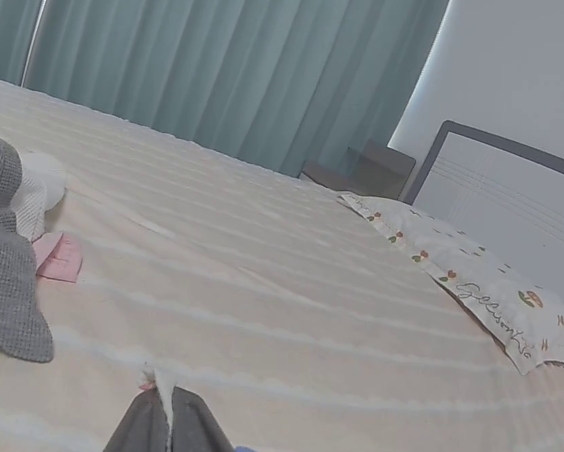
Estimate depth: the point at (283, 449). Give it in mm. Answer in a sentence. The range from the camera to the point at (283, 449) is 226 mm.
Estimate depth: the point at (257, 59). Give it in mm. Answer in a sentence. The range from the camera to the point at (257, 59) is 1361 mm.
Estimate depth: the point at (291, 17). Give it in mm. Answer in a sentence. The range from the camera to the point at (291, 17) is 1326 mm.
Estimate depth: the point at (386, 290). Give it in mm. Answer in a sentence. The range from the camera to the point at (386, 290) is 632 mm.
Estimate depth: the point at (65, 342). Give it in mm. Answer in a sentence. The range from the camera to the point at (65, 342) is 206 mm.
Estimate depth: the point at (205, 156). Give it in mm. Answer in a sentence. The range from the camera to the point at (205, 156) is 985 mm.
